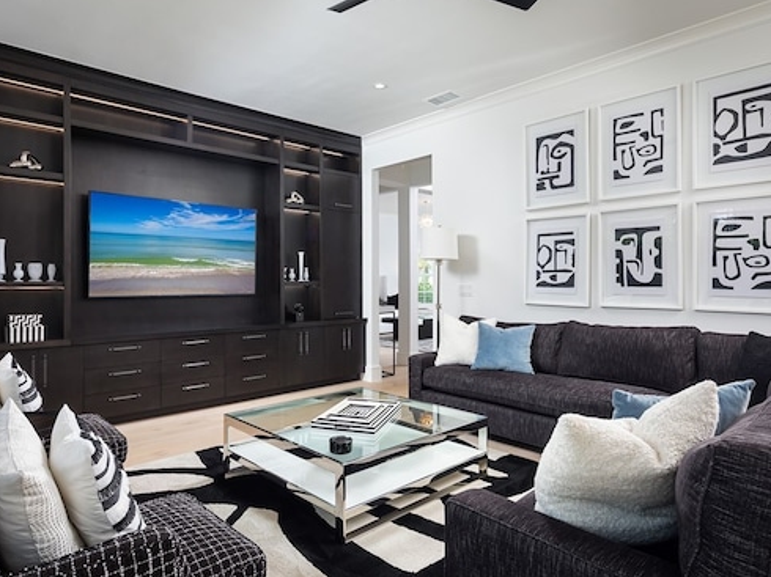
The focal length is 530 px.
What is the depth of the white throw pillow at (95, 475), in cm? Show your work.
Edge pixels: (63, 405), (116, 538)
Physical span ≈ 32.1 cm
Apparent span = √((116 - 63)² + (538 - 405)²) = 143 px
Depth = focal length × physical span / apparent span = 530 × 32.1 / 143 = 119.0 cm
